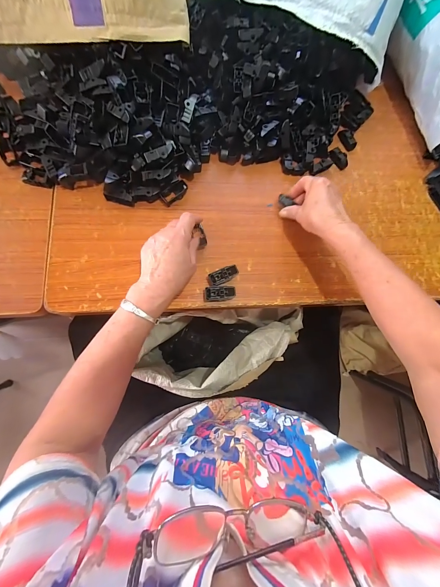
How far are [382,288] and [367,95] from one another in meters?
0.469

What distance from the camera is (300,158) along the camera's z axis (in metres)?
0.488

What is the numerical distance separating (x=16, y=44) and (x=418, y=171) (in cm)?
79.2

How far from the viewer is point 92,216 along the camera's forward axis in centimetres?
43.1

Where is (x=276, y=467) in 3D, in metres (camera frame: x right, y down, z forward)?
(0.058, 0.181, 0.259)

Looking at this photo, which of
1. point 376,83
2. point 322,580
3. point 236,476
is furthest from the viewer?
point 376,83

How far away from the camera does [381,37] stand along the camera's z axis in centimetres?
44.6

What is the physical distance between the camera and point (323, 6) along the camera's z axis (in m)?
0.425

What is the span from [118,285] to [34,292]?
12.8cm

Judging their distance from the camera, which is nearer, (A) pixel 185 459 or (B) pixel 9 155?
(A) pixel 185 459

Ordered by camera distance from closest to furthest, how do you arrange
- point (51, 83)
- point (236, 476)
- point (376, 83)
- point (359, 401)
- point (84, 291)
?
1. point (236, 476)
2. point (84, 291)
3. point (51, 83)
4. point (376, 83)
5. point (359, 401)

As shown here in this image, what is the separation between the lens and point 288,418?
0.311 metres

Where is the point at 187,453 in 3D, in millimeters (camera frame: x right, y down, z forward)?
(-37, 178, 279)

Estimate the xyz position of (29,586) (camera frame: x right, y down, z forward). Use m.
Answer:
(-0.118, 0.182, 0.155)

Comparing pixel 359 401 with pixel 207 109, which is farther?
pixel 359 401

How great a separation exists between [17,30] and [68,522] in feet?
2.256

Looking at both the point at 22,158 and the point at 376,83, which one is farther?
the point at 376,83

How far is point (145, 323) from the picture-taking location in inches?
12.87

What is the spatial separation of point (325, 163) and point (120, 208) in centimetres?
39.8

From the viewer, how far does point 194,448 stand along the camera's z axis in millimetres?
282

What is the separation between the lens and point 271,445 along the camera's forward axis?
284 mm

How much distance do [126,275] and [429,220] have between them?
59.3cm

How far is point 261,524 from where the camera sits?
0.213m
